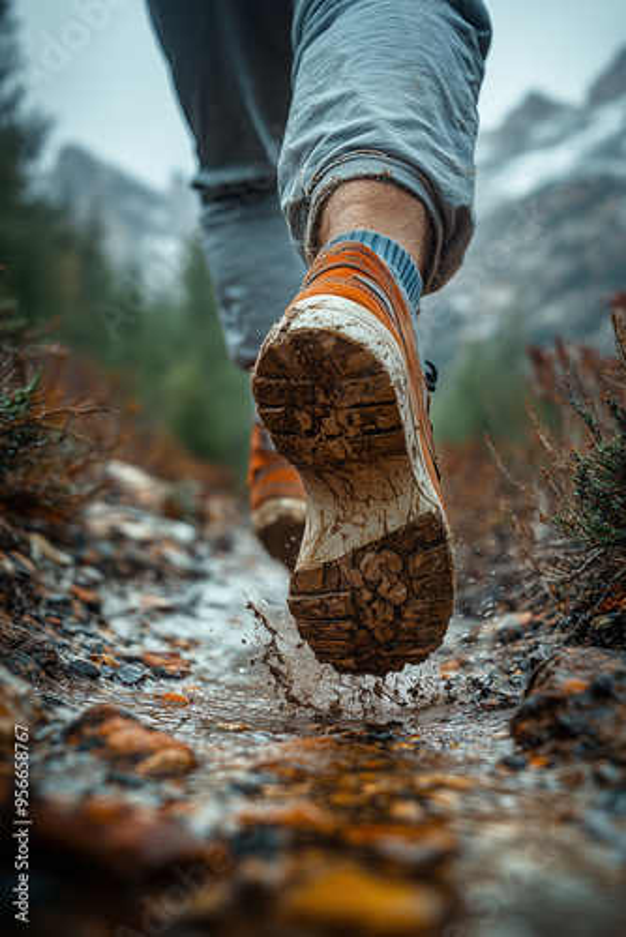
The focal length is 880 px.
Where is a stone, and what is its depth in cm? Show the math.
Location: (130, 743)
Edges: (70, 724), (193, 767)
Span in pixels = √((193 − 70)² + (767 − 724)²) = 130 px
True span ≈ 6.7 cm
Depth = focal length × true span / span in pixels = 880 × 6.7 / 130 = 45.4 cm
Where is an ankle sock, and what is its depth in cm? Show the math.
Location: (390, 261)
Edges: (345, 231), (420, 289)
Span in pixels = √((420 − 345)² + (289 − 231)²) = 95 px
True span ≈ 6.5 cm
Depth = focal length × true span / span in pixels = 880 × 6.5 / 95 = 60.2 cm
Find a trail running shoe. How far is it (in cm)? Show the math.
Location: (358, 467)
Edges: (332, 250), (385, 673)
Span in pixels = √((385 − 332)² + (673 − 250)²) = 426 px
True span ≈ 27.3 cm
Depth = focal length × true span / span in pixels = 880 × 27.3 / 426 = 56.4 cm
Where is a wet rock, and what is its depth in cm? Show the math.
Location: (109, 836)
Edges: (32, 823), (201, 849)
Span in pixels = √((201 − 32)² + (849 − 823)²) = 171 px
True span ≈ 6.8 cm
Depth = focal length × true span / span in pixels = 880 × 6.8 / 171 = 35.0 cm
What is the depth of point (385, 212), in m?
0.605
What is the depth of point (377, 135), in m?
0.598
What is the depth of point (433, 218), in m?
0.626
